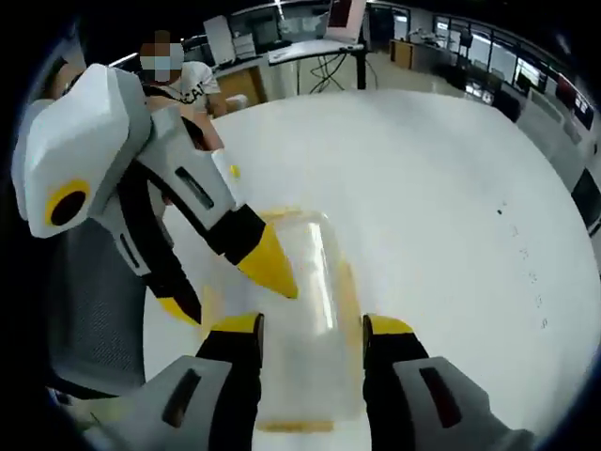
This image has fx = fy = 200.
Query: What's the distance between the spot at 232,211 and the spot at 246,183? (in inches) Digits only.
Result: 9.4
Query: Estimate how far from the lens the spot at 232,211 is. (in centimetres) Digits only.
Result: 8.7
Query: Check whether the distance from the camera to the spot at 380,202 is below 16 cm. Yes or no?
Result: no
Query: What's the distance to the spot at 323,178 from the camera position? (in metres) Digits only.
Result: 0.290
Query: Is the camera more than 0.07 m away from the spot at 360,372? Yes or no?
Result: yes
